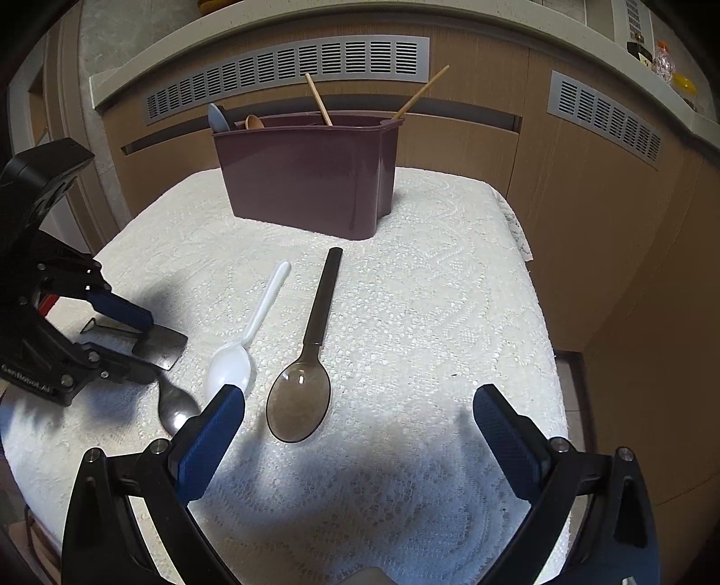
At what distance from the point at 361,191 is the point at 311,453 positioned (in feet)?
0.63

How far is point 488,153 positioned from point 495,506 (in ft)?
1.47

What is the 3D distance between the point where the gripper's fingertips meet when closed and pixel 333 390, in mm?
27

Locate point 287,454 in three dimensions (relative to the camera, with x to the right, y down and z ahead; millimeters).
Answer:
(-35, 75, 122)

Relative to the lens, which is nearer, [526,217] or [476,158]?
[476,158]

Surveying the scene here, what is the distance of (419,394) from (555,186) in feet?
1.47

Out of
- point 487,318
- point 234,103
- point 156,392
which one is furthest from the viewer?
point 234,103

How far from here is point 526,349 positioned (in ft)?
0.53

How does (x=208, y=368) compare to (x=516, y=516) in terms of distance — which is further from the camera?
(x=208, y=368)

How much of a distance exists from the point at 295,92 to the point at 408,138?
7.90 inches

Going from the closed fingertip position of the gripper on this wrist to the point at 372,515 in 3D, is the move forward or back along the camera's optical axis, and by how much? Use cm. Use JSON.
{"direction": "back", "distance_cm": 2.9}

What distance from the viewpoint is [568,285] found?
0.48m

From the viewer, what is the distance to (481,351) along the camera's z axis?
6.47 inches

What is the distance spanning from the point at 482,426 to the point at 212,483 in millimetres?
133

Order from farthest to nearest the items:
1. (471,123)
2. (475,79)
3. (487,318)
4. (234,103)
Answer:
(234,103) > (471,123) > (475,79) > (487,318)

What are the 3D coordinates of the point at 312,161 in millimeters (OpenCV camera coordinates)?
(-38, -119, 206)

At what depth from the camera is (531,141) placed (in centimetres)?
31.6

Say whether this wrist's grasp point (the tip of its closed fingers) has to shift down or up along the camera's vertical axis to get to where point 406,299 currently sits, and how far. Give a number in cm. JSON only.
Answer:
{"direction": "up", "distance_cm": 4.1}

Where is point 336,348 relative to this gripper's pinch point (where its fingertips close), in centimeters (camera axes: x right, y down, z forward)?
(-1.4, -1.0, 3.9)

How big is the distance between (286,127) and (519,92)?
353 millimetres

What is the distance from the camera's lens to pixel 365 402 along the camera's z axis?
143 mm

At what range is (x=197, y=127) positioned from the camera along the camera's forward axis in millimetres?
400

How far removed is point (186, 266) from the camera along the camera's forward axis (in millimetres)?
230

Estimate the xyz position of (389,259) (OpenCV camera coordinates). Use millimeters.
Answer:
(27, -38, 230)

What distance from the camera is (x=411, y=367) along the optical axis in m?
0.16

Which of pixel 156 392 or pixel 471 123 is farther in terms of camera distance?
pixel 471 123

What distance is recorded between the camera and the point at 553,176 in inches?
13.55
